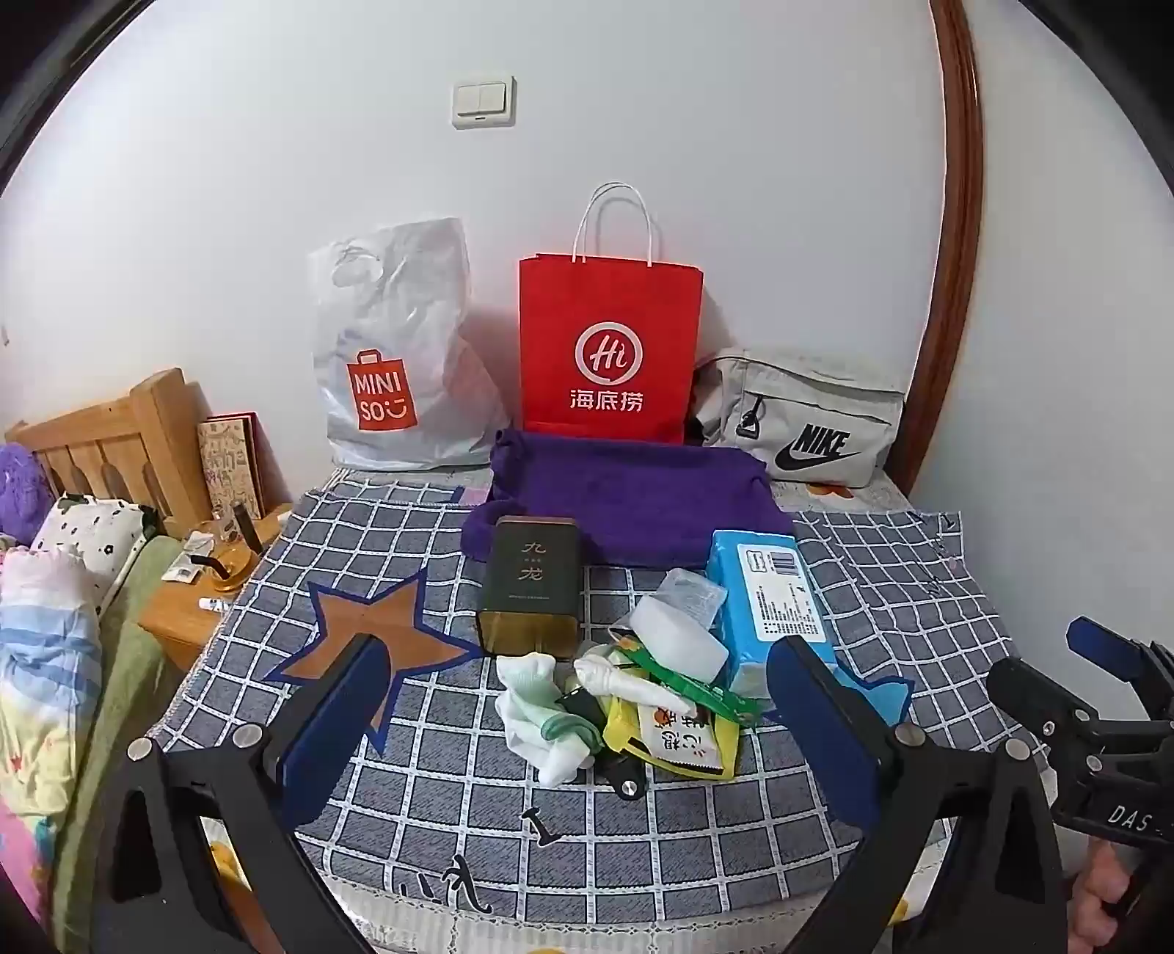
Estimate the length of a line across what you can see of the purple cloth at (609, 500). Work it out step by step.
True size ≈ 34.7 cm
Endpoints: (486, 494), (779, 509)
Size in pixels = √((779 − 486)² + (509 − 494)²) = 293 px
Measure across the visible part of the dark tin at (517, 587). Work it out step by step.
True size ≈ 8.0 cm
Endpoints: (482, 586), (582, 589)
Size in pixels = √((582 − 482)² + (589 − 586)²) = 100 px
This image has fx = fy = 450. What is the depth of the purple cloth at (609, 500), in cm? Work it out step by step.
Depth = focal length × true size ÷ size in pixels = 450 × 34.7 ÷ 293 = 53.3 cm
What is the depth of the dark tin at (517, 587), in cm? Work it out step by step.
Depth = focal length × true size ÷ size in pixels = 450 × 8.0 ÷ 100 = 36.0 cm
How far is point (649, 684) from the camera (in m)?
0.278
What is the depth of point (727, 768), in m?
0.268
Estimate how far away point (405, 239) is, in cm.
38.8
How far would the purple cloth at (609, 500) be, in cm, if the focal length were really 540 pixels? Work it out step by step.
Depth = focal length × true size ÷ size in pixels = 540 × 34.7 ÷ 293 = 64.0 cm
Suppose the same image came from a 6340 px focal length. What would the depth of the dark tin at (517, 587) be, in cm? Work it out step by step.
Depth = focal length × true size ÷ size in pixels = 6340 × 8.0 ÷ 100 = 507.2 cm
